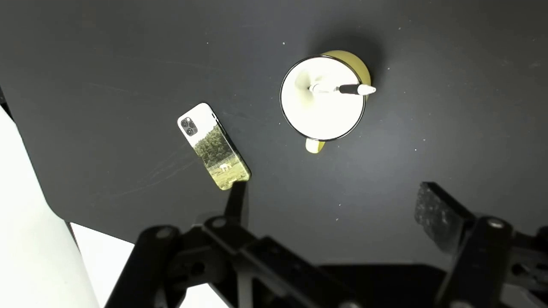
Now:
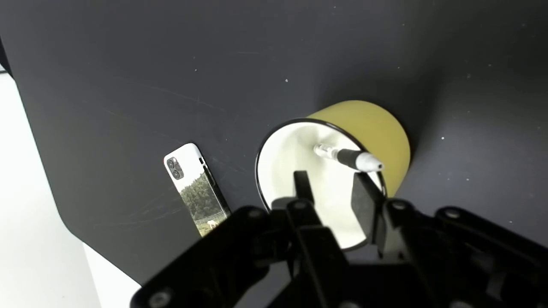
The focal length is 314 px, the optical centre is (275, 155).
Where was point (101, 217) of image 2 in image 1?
[102, 191]
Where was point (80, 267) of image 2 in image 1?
[71, 252]
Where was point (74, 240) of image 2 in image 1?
[62, 227]
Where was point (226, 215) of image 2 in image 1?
[237, 157]
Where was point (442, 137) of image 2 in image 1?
[388, 68]
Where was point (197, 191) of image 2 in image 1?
[210, 142]
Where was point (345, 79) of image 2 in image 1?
[326, 38]
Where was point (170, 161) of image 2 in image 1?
[184, 121]
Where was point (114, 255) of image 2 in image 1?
[117, 225]
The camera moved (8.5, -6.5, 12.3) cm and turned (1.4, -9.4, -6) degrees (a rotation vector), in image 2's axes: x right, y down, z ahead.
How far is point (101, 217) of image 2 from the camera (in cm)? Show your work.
Same point in image 1: (102, 191)
Lens distortion: small
With the camera's turn undone = (102, 191) rotated by (-1.4, 9.4, 6) degrees = (161, 181)
Shift in x = 161 - 101 = 60 px
Pixels from centre = 161 - 275 = -114 px
Depth = (focal length * move right - pixels from centre * move ahead) / shift = (314 * 8.5 - (-114) * 12.3) / 60 = (2669 - (-1402.2)) / 60 = 4071.2 / 60 = 67.9 cm
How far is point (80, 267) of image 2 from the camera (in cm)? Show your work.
Same point in image 1: (71, 252)
Lens distortion: small
With the camera's turn undone = (71, 252) rotated by (-1.4, 9.4, 6) degrees = (128, 234)
Shift in x = 128 - 80 = 48 px
Pixels from centre = 128 - 275 = -147 px
Depth = (focal length * move right - pixels from centre * move ahead) / shift = (314 * 8.5 - (-147) * 12.3) / 48 = (2669 - (-1808.1)) / 48 = 4477.1 / 48 = 93.3 cm
